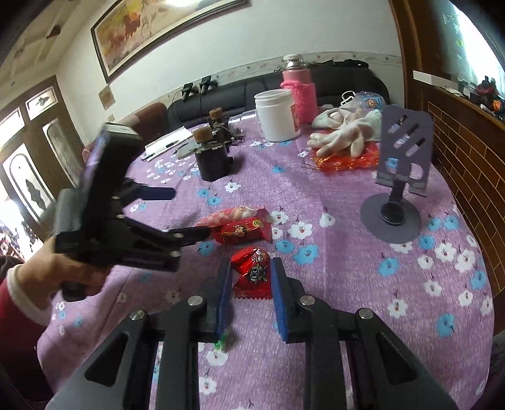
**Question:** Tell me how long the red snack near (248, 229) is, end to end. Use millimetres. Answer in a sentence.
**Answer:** In the real world, the longest dimension of the red snack near (248, 229) is about 67 mm.

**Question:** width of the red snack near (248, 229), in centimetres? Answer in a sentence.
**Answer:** The span of the red snack near (248, 229) from edge to edge is 2.6 cm.

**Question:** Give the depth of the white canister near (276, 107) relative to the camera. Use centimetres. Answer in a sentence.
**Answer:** In this image, the depth of the white canister near (276, 107) is roughly 34.5 cm.

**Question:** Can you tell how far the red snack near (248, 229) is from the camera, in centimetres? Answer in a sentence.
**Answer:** Seen from the camera, the red snack near (248, 229) lies at a depth of 21.0 cm.

